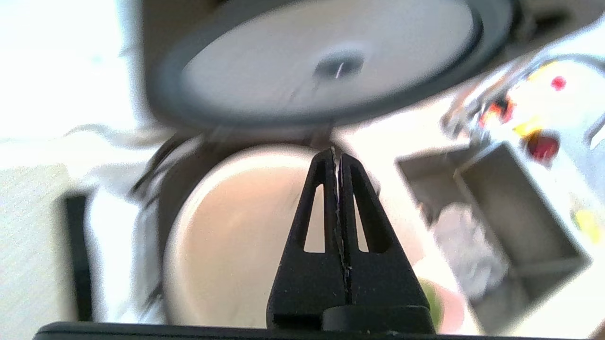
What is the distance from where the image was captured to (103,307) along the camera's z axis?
0.376 metres

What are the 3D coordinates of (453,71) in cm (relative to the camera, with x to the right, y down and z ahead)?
(14.3, -9.7, 28.9)

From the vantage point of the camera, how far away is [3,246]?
0.376 m

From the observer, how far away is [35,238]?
0.392 meters

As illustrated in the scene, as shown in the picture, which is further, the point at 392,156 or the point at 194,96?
the point at 392,156

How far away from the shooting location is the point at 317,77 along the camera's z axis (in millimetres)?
256

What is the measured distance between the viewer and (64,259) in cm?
39.1

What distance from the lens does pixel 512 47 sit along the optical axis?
0.244m

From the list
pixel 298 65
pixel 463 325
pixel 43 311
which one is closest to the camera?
pixel 298 65

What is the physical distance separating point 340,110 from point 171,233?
0.221 metres

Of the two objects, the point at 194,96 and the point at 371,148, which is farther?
the point at 371,148

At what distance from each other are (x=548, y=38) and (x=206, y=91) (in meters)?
0.259

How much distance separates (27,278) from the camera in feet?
1.208

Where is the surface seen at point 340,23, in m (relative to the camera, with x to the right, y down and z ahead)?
(0.023, -0.095, 0.192)

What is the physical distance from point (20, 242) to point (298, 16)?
1.469 feet

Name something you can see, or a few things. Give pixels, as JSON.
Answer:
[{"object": "pot", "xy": [237, 227]}]

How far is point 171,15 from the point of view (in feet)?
0.506

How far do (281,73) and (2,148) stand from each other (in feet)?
1.231
